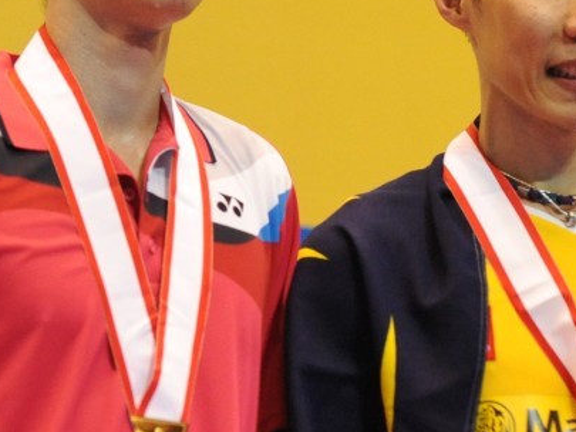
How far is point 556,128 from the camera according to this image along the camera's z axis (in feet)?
19.7

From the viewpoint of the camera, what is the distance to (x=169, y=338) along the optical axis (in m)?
5.18

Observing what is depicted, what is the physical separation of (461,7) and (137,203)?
100 cm

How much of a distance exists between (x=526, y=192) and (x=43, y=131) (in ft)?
3.02

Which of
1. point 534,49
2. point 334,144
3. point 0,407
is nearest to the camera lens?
point 0,407

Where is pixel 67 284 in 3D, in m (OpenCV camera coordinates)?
(-0.23, 0.07, 5.10)

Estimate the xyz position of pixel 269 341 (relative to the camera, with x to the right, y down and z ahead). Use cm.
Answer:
(-2, 15, 574)

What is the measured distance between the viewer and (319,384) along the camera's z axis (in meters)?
5.60

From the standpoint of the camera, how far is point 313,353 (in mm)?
5603

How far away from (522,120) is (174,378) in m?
1.03

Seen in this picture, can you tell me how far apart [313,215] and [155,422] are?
295 centimetres

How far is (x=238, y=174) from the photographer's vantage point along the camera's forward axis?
572 centimetres

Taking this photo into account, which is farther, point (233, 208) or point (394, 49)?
point (394, 49)

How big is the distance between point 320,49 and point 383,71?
0.45 feet

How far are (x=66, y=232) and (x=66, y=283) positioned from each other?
8cm

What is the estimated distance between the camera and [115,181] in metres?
5.29

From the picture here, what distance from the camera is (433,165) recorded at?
6.10 m

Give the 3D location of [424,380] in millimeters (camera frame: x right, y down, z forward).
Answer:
(159, 191, 5601)

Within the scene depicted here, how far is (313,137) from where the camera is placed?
26.4ft

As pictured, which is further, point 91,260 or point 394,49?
point 394,49

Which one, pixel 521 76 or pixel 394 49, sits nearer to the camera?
pixel 521 76

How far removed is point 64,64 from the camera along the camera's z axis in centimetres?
546

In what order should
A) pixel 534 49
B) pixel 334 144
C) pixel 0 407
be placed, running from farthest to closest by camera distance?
pixel 334 144
pixel 534 49
pixel 0 407
